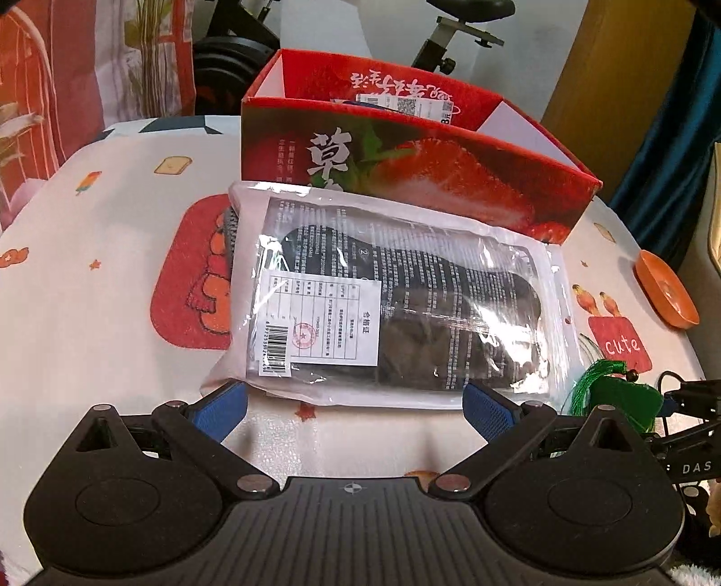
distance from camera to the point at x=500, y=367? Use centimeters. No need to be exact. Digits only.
21

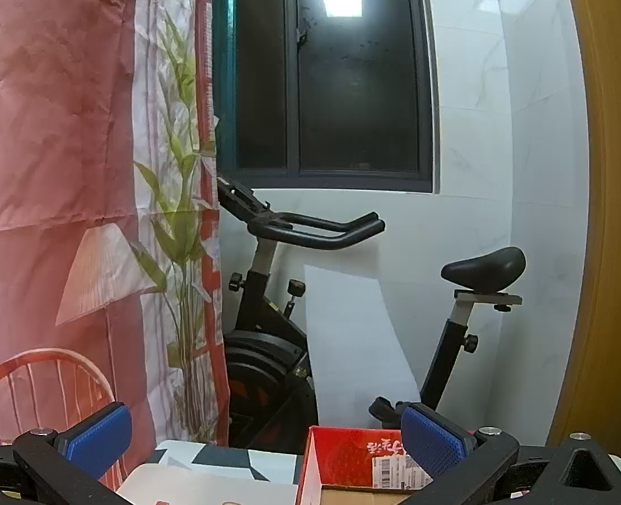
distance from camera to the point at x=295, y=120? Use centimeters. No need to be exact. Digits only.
153

